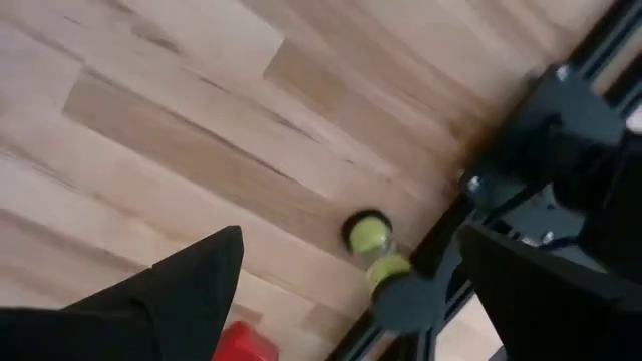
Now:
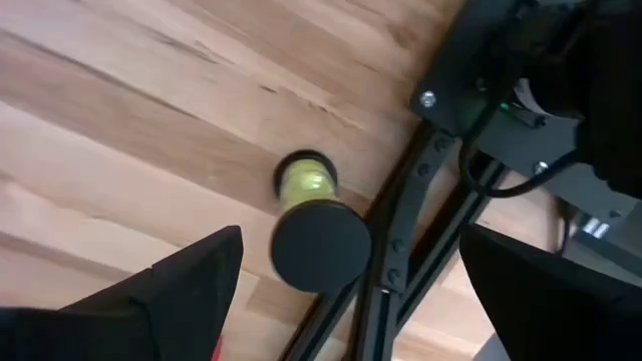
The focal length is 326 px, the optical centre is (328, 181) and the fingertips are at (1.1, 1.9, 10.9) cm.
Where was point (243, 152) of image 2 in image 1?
[321, 207]
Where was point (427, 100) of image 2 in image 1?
[473, 184]
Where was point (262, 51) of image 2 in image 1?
[352, 134]
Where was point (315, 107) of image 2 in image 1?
[383, 178]
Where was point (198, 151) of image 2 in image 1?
[287, 204]
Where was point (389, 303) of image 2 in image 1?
[431, 337]
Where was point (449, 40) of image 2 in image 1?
[495, 143]
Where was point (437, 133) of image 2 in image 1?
[476, 209]
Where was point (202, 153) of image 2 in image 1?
[289, 206]
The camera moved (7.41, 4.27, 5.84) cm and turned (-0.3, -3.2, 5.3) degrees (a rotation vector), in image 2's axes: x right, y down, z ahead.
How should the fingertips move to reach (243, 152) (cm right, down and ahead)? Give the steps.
In image 1: (321, 207)
Lens distortion: small
Corrected for the turn = (321, 207) rotated by (0.3, 3.2, -5.3) degrees = (342, 205)
Shift in x = 342 - 243 = 99 px
Pixels from centre = 342 - 328 = 14 px
Depth = (focal length * move right - pixels from centre * move ahead) / shift = (326 * 7.41 - 14 * 5.84) / 99 = (2415.66 - 81.76) / 99 = 2333.9 / 99 = 23.6 cm
Right of the camera = (x - centre x) * depth / focal length = (243 - 328) * 23.6 / 326 = -6.2 cm
Down from the camera = (y - centre y) * depth / focal length = (152 - 181) * 23.6 / 326 = -2.1 cm
Offset = (right, down, depth) - fingertips = (-6.2, -2.1, 23.6) - (1.1, 1.9, 10.9) = (-7.3, -4.0, 12.7) cm
Between the fingers? no
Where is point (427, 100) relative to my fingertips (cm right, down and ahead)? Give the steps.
In image 1: (473, 184)
Lens distortion: small
Corrected for the turn = (473, 184) rotated by (0.3, 3.2, -5.3) degrees = (495, 168)
Shift in x = 495 - 427 = 68 px
Pixels from centre = 495 - 328 = 167 px
Depth = (focal length * move right - pixels from centre * move ahead) / shift = (326 * 7.41 - 167 * 5.84) / 68 = (2415.66 - 975.28) / 68 = 1440.38 / 68 = 21.2 cm
Right of the camera = (x - centre x) * depth / focal length = (427 - 328) * 21.2 / 326 = 6.4 cm
Down from the camera = (y - centre y) * depth / focal length = (100 - 181) * 21.2 / 326 = -5.3 cm
Offset = (right, down, depth) - fingertips = (6.4, -5.3, 21.2) - (1.1, 1.9, 10.9) = (5.3, -7.2, 10.3) cm
Between the fingers? no
